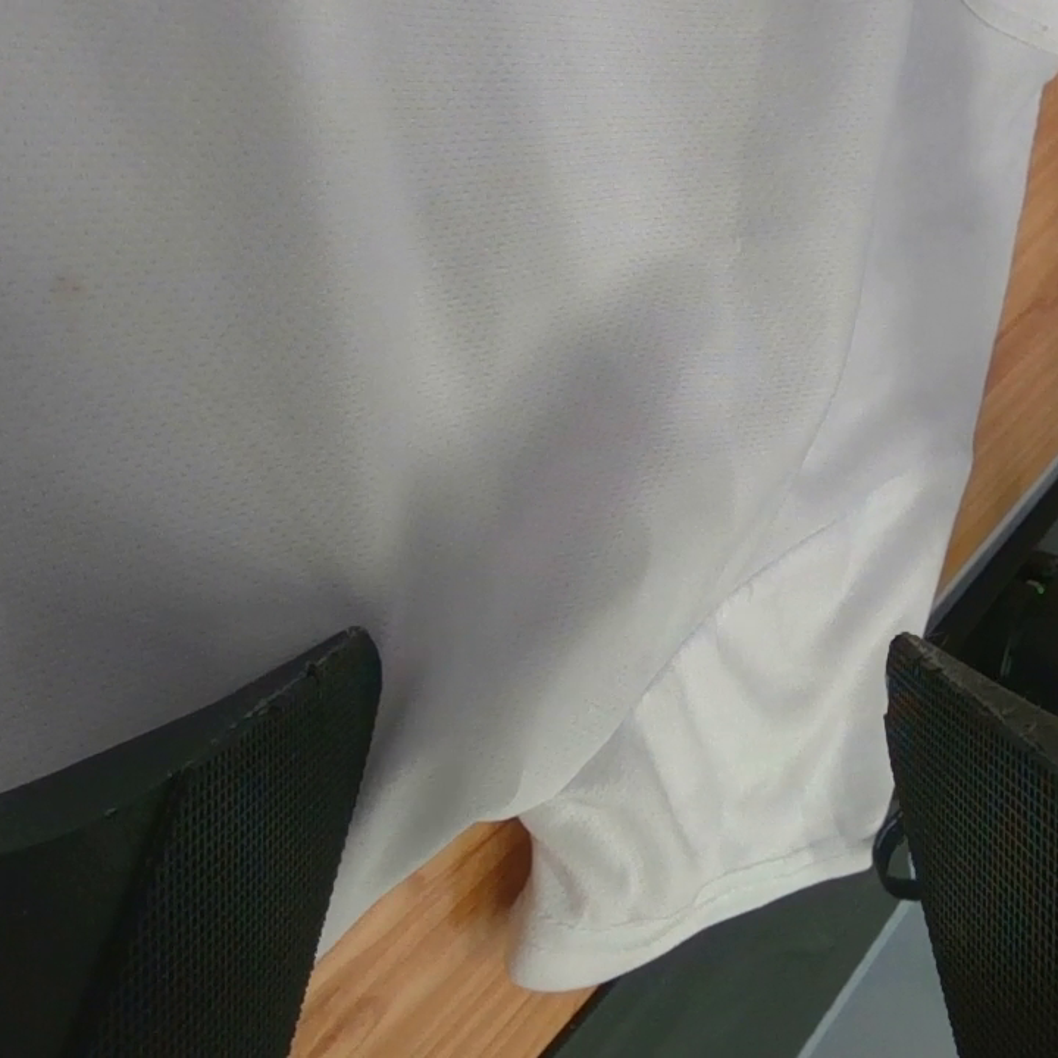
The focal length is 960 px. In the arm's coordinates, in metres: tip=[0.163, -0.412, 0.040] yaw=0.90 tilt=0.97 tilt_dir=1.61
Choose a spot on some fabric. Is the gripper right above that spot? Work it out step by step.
Fabric: at (254, 325)
Where the gripper would land: (501, 610)
Error right in the image ≈ -0.040 m
Error up in the image ≈ 0.052 m
Image right, in the arm's axes = (cos(yaw), sin(yaw)) = (cos(0.90), sin(0.90)) = (0.622, 0.783)
Image up, in the arm's axes = (-sin(yaw), cos(yaw)) = (-0.783, 0.622)
Move = error right × image right + error up × image up = -0.040 × (0.622, 0.783) + 0.052 × (-0.783, 0.622) = (-0.066, 0.001) m
Goal = tip + move = (0.163, -0.412) + (-0.066, 0.001) = (0.097, -0.411) m
Distance to move = √((-0.066)² + 0.001²) = 0.066 m
Lined up (within 0.02 m)? 0.066 ≥ 0.02, so no
